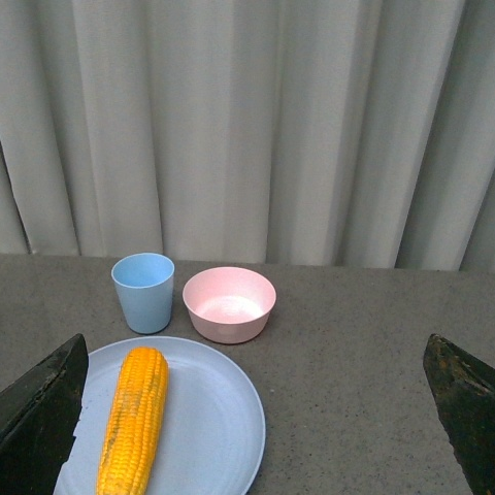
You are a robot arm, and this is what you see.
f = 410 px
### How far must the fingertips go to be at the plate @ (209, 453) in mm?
327mm

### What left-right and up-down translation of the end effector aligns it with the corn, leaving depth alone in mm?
79mm left / 241mm down

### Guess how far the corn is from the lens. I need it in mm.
380mm

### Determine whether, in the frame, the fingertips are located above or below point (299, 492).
above

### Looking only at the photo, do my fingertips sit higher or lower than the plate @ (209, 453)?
higher

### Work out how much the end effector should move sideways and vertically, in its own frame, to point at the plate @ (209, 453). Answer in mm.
12mm left / 284mm down

